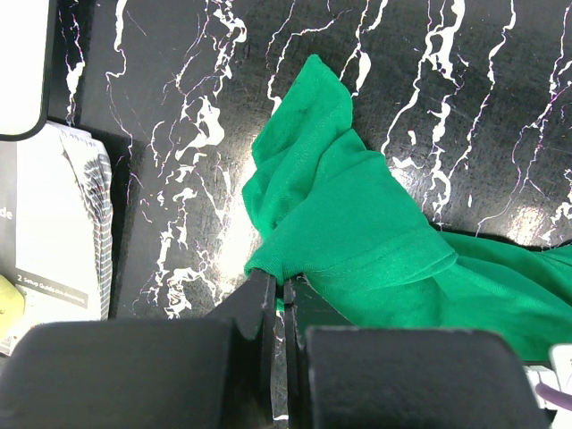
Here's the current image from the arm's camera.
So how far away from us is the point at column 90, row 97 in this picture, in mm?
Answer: 299 millimetres
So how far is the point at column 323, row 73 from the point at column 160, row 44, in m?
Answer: 0.135 metres
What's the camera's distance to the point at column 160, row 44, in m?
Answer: 0.280 metres
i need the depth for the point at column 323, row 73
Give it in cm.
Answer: 26.2 centimetres
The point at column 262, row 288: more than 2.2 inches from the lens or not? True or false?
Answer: true
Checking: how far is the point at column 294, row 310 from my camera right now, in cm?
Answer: 9.0 centimetres
